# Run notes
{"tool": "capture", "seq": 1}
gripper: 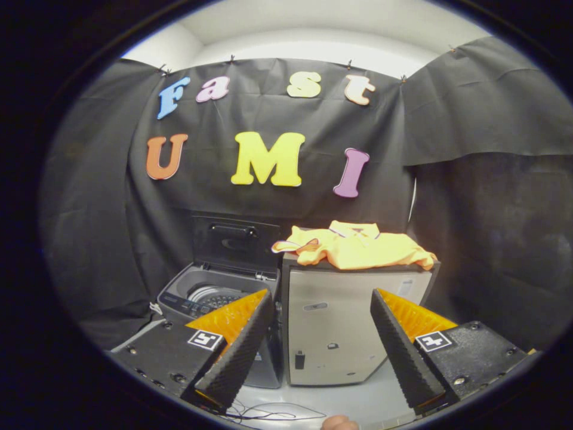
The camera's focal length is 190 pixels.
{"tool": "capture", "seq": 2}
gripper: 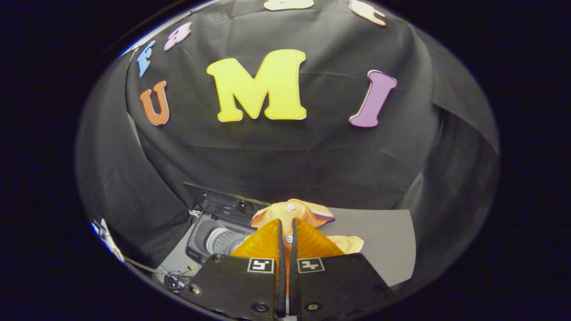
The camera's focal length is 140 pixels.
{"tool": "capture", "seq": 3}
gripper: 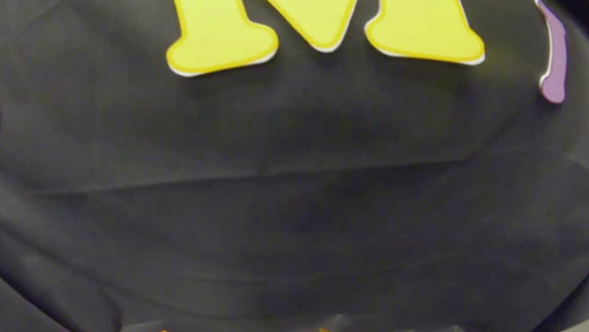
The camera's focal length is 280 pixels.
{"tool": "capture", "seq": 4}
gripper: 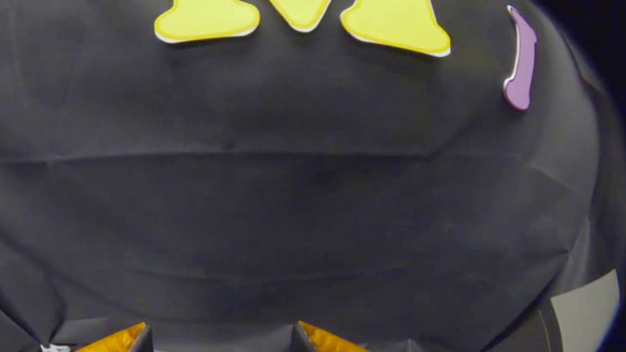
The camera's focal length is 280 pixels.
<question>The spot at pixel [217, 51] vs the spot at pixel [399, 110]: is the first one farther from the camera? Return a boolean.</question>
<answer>false</answer>
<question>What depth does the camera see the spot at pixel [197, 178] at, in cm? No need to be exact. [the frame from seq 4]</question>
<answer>The camera is 31 cm from the spot at pixel [197, 178].</answer>
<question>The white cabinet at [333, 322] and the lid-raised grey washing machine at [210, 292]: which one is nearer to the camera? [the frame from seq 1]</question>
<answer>The white cabinet, it seems.</answer>
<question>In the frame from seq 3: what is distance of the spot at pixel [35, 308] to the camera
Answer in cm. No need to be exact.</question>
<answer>About 52 cm from the camera.</answer>
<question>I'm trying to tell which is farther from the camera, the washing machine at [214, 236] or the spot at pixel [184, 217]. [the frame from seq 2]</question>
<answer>The spot at pixel [184, 217] is further away.</answer>
